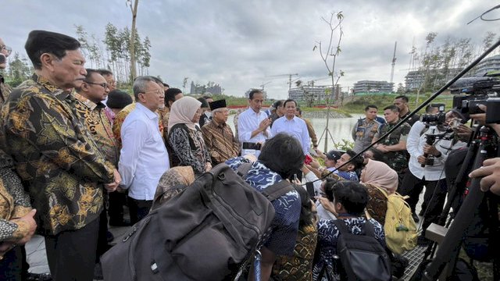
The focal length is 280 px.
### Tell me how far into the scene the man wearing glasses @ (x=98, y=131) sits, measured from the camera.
7.9 feet.

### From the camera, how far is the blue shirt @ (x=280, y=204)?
4.9 feet.

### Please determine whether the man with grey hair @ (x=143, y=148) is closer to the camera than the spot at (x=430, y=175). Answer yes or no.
Yes.

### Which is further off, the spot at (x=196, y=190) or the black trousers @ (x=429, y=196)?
The black trousers @ (x=429, y=196).

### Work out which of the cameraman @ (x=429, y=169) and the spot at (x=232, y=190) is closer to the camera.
The spot at (x=232, y=190).

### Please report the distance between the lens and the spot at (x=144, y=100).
7.8 feet.

